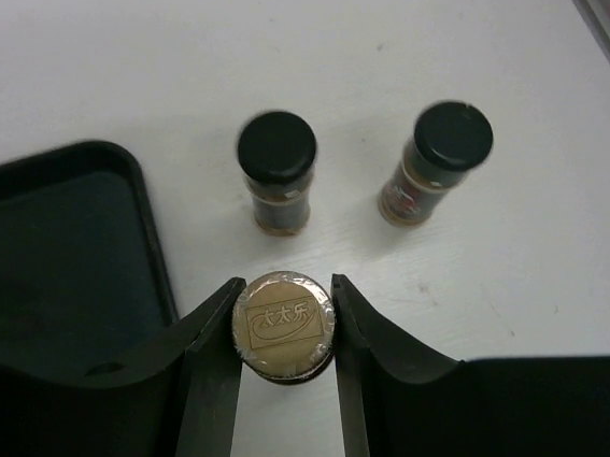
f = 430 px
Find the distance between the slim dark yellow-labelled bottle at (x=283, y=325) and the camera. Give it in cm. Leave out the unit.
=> 11
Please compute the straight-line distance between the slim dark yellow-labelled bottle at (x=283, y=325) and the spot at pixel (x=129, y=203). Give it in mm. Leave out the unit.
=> 235
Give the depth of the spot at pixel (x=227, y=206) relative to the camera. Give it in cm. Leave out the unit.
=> 31
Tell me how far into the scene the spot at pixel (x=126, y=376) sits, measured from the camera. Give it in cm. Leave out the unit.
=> 7
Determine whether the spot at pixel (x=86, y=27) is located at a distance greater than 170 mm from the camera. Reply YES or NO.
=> YES
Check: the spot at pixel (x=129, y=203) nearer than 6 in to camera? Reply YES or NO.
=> NO
